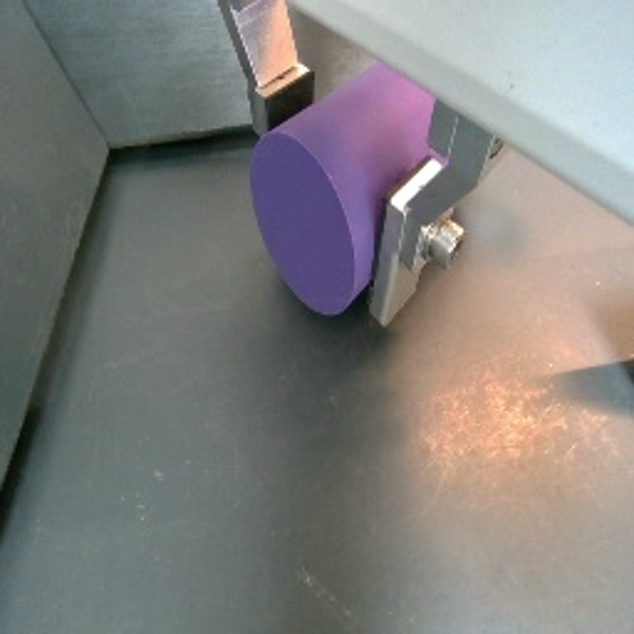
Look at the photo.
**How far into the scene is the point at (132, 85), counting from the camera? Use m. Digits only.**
0.206

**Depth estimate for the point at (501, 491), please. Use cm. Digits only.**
11.5

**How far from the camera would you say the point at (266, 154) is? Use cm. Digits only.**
13.2

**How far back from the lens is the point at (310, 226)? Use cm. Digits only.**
12.9

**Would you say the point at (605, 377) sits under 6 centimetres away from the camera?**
no

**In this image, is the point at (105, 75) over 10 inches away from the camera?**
no

